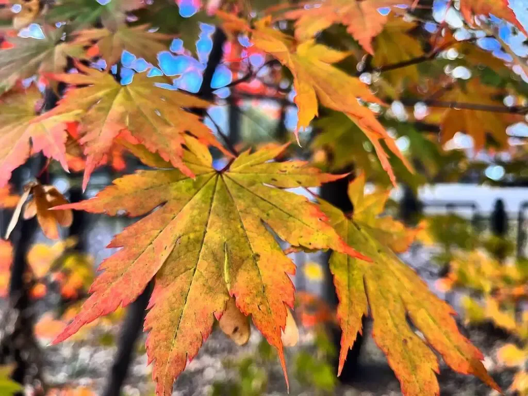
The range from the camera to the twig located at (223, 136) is 6.4 inches.
